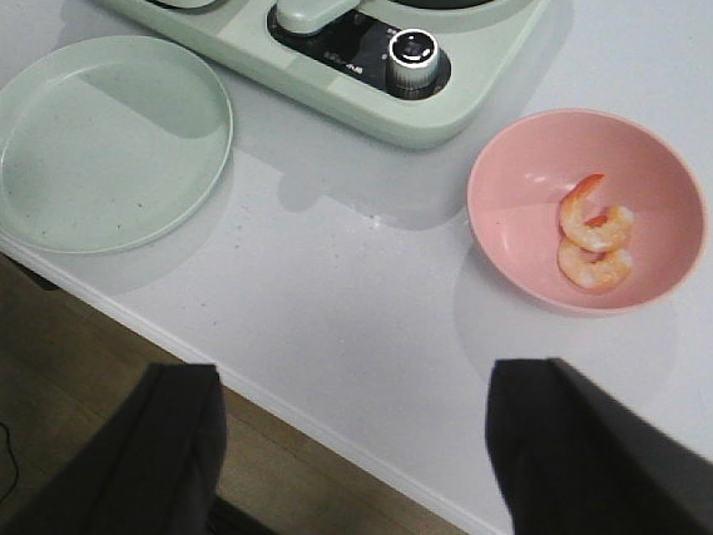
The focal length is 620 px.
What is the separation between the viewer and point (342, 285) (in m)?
0.41

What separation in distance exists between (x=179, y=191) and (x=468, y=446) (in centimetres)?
25.4

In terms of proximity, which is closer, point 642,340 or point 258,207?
point 642,340

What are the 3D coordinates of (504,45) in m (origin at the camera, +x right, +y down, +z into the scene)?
(0.098, -0.147, 0.407)

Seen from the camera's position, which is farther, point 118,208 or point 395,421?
point 118,208

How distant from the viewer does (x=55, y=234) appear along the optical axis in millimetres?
419

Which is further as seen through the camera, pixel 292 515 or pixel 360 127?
pixel 292 515

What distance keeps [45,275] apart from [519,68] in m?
0.38

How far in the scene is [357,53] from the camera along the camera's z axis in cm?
40.5

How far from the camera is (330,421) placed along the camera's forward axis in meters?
0.38

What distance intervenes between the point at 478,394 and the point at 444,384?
21 mm

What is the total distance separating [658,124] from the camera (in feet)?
1.48

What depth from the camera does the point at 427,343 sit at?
1.291ft

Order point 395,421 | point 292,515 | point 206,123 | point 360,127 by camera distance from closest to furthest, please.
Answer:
point 395,421
point 360,127
point 206,123
point 292,515

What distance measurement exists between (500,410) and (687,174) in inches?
12.55

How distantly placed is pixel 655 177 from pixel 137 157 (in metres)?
0.35

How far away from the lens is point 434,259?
41.5cm

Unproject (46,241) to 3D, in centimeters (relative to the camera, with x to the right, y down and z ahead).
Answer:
(-21.0, -1.8, 41.6)

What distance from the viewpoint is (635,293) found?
0.37 metres

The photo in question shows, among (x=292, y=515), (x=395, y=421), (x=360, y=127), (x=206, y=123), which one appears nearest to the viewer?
(x=395, y=421)

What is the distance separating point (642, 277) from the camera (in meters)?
0.38

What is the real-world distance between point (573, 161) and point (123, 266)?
30.7 cm

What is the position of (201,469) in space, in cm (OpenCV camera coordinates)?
(-2.4, 3.1, 9.8)
